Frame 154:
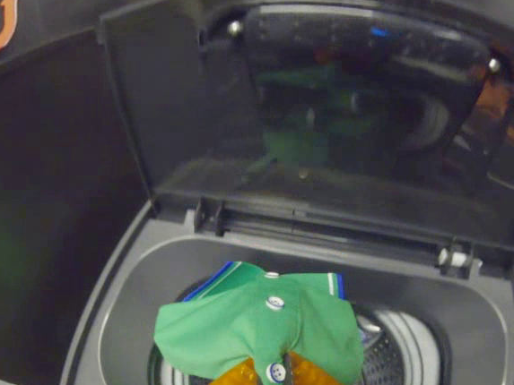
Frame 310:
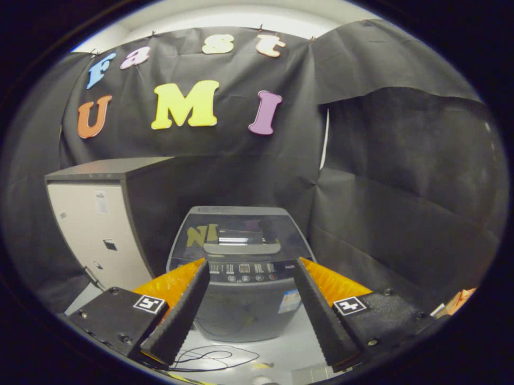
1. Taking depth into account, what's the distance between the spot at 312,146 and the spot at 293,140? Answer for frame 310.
About 10.6 cm
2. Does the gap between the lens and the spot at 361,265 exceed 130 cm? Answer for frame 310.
Nope
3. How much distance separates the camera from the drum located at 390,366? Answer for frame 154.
About 21.2 cm
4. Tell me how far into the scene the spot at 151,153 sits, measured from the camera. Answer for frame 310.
About 71.7 cm
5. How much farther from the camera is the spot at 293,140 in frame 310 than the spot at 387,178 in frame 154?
65.2 cm
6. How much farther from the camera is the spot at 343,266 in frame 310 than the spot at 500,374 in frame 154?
54.2 cm
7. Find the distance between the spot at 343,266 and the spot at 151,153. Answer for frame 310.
About 110.9 cm
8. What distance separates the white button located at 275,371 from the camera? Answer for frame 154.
About 10.3 cm
